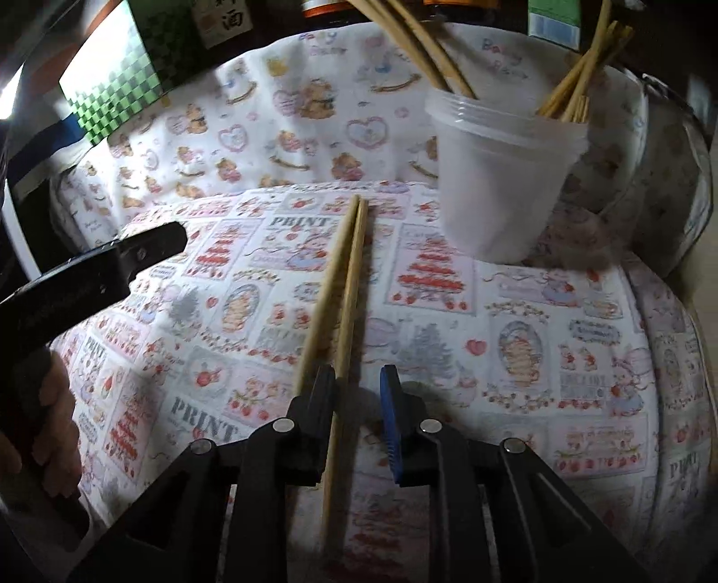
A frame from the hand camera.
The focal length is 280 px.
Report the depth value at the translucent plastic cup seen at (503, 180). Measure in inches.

4.6 inches

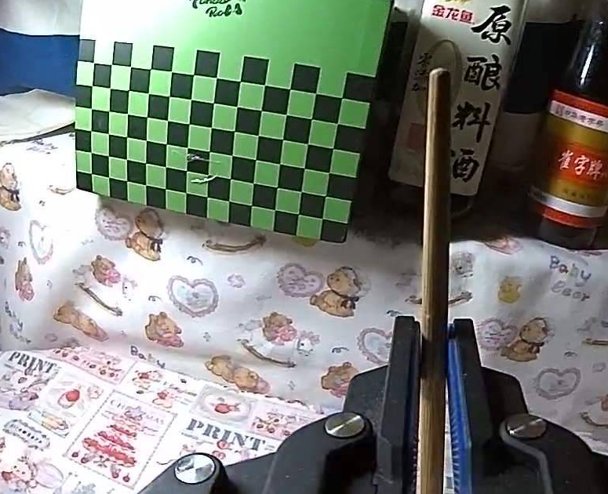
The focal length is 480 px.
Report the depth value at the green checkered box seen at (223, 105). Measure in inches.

9.5 inches

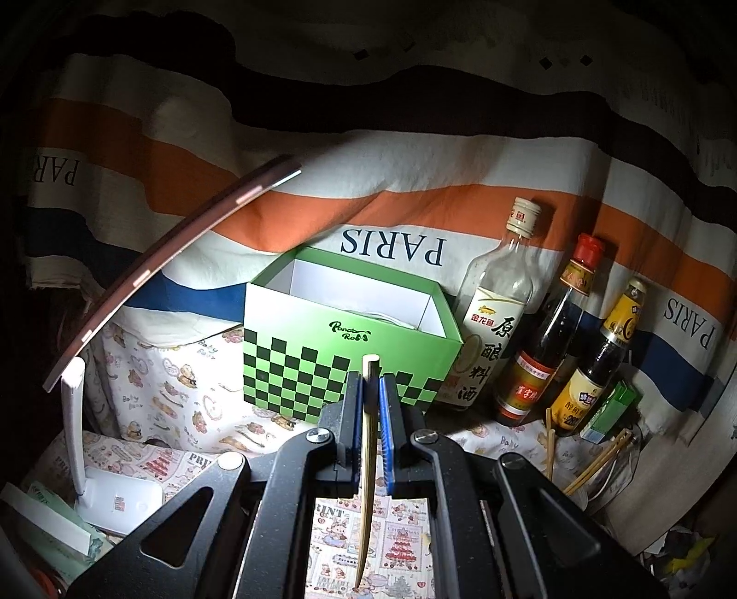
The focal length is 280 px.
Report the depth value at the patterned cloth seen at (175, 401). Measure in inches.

12.2 inches

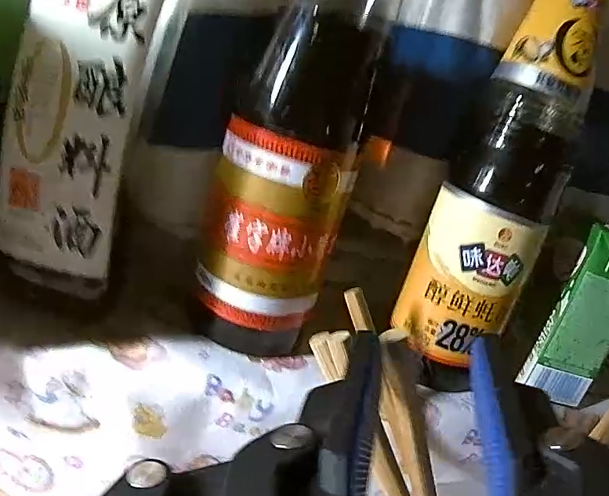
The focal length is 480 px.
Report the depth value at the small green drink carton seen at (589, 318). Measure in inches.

8.9 inches

